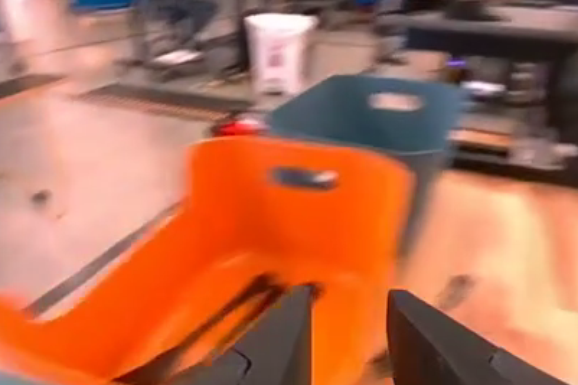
How much do the fingers need to go left or right to get in line with the orange bin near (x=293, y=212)?
Answer: 25 millimeters to the left
what's the forward distance to the orange bin from the fingertips along the gripper's pointing direction
Answer: 311 millimeters
